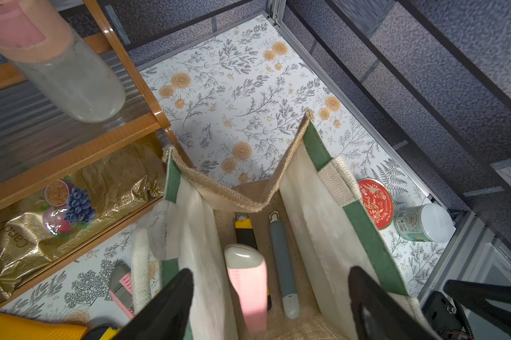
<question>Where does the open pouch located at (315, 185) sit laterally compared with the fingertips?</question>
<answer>5.2 centimeters to the right</answer>
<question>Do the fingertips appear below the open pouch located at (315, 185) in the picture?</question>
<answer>yes</answer>
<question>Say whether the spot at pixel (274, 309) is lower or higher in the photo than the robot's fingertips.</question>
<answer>lower</answer>
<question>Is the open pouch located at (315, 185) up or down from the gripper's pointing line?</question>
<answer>down</answer>
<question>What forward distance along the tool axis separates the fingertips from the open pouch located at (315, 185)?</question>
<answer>12.1 centimeters</answer>
